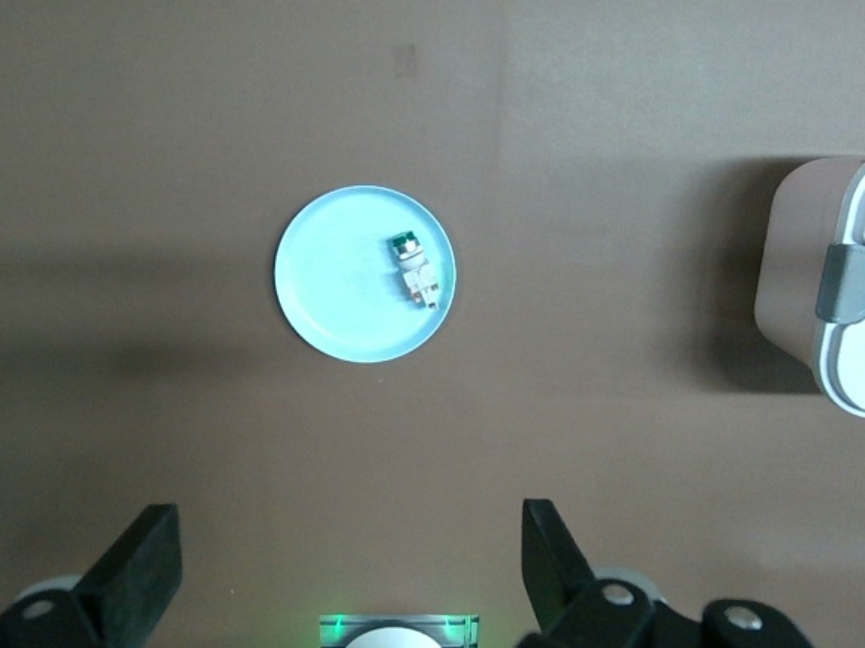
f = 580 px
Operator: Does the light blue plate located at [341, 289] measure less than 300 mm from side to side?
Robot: yep
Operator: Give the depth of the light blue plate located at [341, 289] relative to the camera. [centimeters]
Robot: 60.8
